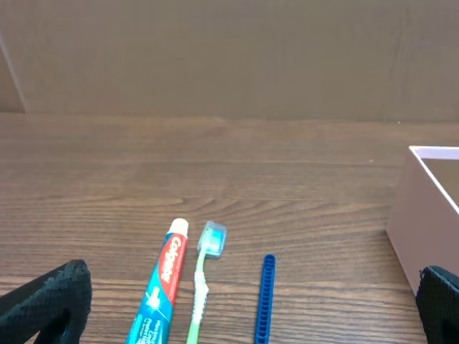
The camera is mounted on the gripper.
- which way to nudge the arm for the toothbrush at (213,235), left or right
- left
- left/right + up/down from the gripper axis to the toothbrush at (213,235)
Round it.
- left: 4cm; down: 14cm
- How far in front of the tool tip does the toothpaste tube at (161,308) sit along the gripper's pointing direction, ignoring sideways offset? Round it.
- about 11cm
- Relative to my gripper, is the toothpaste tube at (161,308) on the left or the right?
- left
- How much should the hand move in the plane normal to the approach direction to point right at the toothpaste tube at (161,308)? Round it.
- left: 7cm; down: 15cm
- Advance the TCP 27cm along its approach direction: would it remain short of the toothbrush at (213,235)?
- nope
